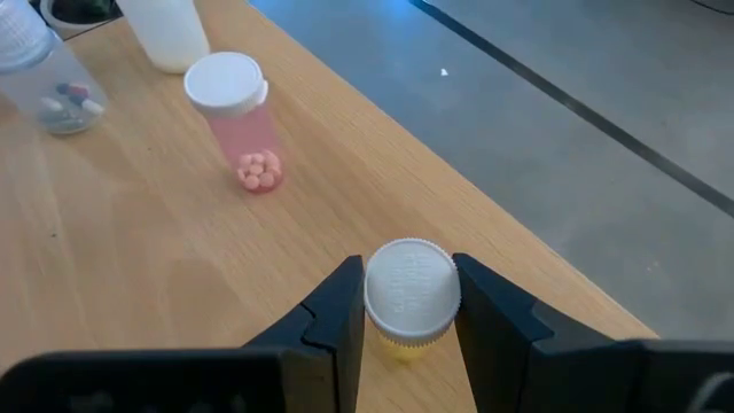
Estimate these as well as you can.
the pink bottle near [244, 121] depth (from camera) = 13.2cm
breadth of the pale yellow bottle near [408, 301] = 2.6cm
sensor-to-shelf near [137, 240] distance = 16.7cm
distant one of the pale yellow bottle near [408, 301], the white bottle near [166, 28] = The white bottle
